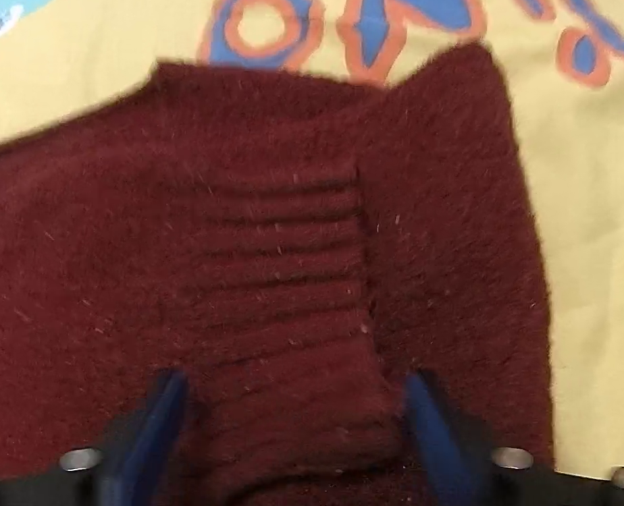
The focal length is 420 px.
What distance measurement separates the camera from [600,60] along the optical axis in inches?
6.97

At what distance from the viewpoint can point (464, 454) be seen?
7.6 cm

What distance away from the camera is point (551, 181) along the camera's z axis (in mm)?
161

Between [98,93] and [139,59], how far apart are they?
35mm

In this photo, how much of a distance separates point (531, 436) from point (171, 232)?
0.154m

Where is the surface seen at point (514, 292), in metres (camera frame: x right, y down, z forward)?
(0.067, 0.013, 0.125)

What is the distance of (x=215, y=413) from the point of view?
0.435 ft

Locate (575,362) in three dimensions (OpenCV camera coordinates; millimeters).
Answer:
(102, 41, 133)

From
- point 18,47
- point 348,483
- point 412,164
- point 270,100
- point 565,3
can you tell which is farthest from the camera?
point 18,47

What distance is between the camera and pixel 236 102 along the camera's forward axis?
0.184m

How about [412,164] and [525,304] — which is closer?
[525,304]

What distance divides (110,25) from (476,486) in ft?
1.166

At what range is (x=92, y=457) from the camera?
0.229 ft

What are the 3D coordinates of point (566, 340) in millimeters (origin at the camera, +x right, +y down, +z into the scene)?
(99, 33, 137)

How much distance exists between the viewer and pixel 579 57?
0.180m

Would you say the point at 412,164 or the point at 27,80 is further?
the point at 27,80

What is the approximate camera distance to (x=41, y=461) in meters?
0.139

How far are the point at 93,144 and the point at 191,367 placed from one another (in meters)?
0.139

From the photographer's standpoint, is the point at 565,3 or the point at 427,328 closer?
the point at 427,328

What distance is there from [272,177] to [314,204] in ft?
0.071

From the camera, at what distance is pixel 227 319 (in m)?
0.146

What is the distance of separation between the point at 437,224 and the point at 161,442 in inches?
4.26

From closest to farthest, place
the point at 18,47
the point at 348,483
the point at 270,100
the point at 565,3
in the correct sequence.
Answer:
the point at 348,483, the point at 270,100, the point at 565,3, the point at 18,47
